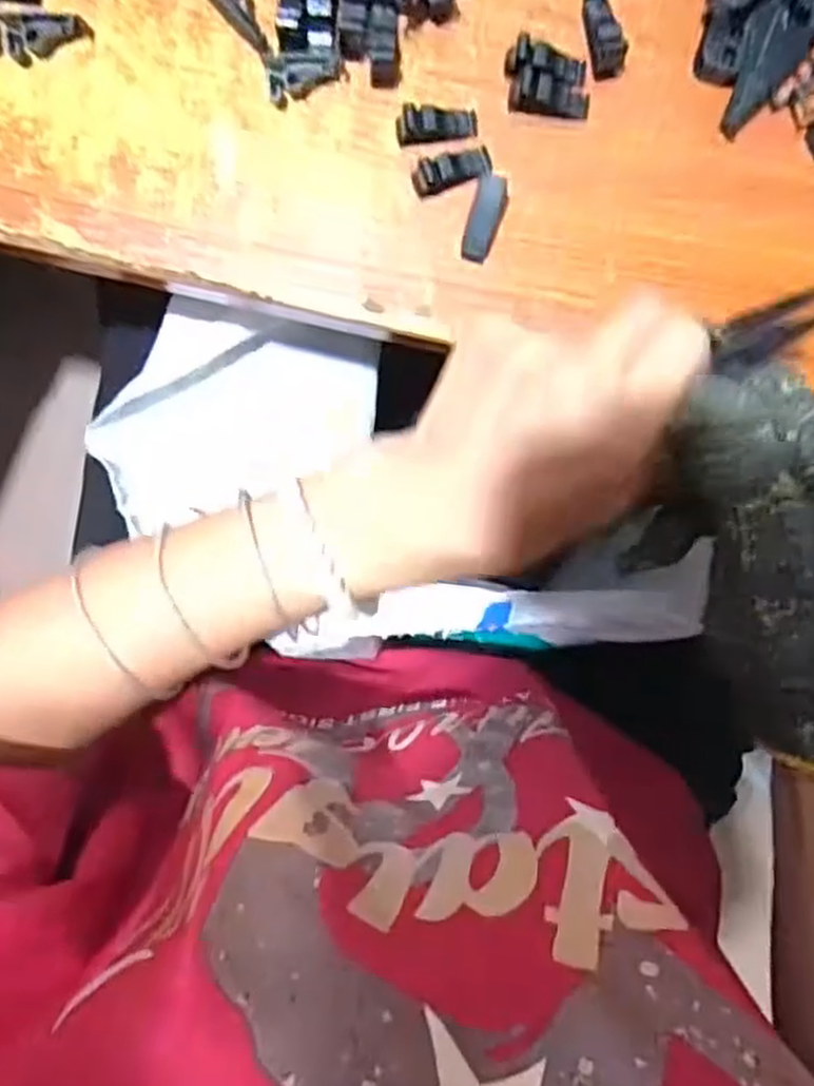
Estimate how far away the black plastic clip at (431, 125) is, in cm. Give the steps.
Edge pixels: (395, 126), (477, 118)
True size ≈ 3.1 cm
Size in the image = sqrt((477 - 395)^2 + (126 - 118)^2) = 82 px
Focal length ≈ 780 px
Depth = focal length * true size / size in the image = 780 * 3.1 / 82 = 29.5 cm
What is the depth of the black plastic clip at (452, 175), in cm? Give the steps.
Edge pixels: (411, 181), (491, 160)
True size ≈ 3.1 cm
Size in the image = sqrt((491 - 411)^2 + (181 - 160)^2) = 83 px
Depth = focal length * true size / size in the image = 780 * 3.1 / 83 = 29.1 cm
